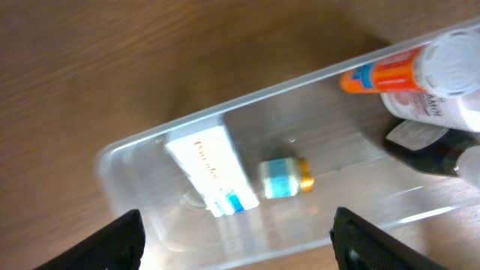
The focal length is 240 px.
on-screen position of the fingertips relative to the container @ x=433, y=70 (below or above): below
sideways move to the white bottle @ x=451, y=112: 156 mm right
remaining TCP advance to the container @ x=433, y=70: 60 mm
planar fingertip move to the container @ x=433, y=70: 103 mm right, 47 mm up
